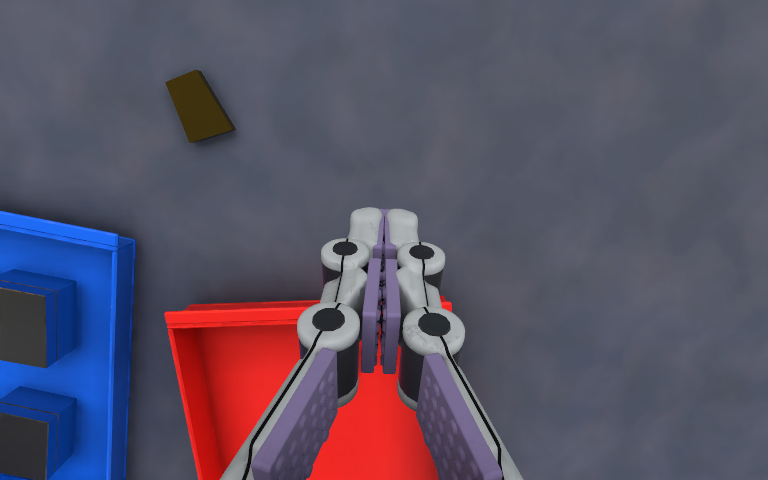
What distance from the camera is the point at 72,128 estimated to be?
231 mm

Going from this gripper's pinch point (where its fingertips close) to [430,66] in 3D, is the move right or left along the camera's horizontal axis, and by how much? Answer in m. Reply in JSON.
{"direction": "right", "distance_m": 0.027}

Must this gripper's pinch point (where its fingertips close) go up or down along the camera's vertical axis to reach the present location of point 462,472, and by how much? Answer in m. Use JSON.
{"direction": "down", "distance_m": 0.037}

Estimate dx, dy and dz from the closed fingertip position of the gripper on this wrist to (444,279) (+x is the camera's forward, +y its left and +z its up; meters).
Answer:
(0.116, -0.040, -0.020)

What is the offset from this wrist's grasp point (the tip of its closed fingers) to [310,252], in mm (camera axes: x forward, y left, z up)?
(112, 47, -2)

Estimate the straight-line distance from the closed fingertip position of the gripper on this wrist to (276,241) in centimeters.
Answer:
12.9

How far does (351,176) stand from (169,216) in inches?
4.63

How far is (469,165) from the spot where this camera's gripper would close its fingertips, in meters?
0.12

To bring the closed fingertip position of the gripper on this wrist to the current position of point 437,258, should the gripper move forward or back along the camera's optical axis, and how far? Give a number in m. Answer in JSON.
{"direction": "back", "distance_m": 0.021}

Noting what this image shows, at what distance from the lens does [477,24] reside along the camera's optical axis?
21.6cm

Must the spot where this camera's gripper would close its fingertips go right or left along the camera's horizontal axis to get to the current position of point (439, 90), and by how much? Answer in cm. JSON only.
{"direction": "right", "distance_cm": 3.3}

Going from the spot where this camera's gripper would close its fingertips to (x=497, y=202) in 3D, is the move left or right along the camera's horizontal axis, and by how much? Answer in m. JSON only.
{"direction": "right", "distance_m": 0.071}

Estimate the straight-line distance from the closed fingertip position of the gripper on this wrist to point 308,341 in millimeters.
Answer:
57

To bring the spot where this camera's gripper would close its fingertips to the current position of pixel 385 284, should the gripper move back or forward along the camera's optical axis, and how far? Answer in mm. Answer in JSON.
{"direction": "back", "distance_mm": 29}

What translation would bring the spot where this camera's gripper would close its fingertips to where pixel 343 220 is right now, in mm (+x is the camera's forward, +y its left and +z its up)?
(106, 25, 18)

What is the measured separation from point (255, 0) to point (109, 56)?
90 mm

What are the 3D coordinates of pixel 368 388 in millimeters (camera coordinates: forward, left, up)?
(275, 11, -104)

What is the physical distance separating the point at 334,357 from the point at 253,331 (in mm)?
197

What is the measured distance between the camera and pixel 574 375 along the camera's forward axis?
27.5cm

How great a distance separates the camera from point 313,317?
93mm
